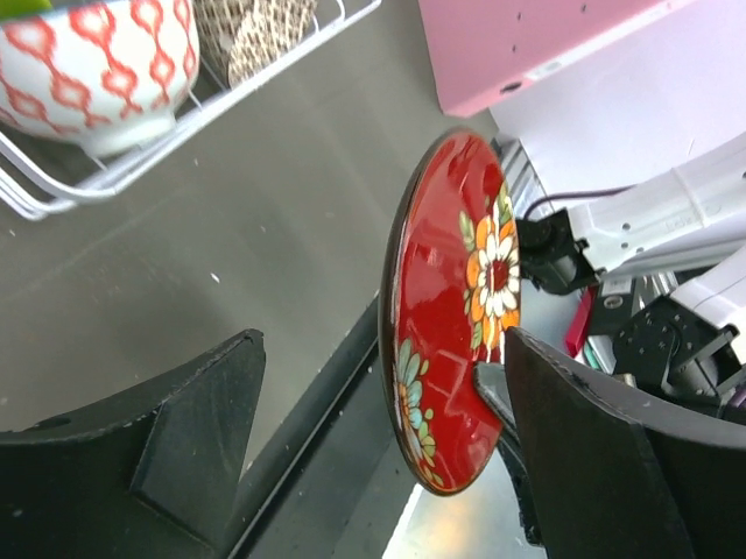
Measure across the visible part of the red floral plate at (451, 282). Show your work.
Real size ≈ 14.1 cm
Edges: (442, 494), (456, 130)
Size in pixels = √((456 - 442)² + (494 - 130)²) = 364 px
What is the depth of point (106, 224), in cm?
29.0
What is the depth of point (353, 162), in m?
0.472
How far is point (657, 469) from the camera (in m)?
0.063
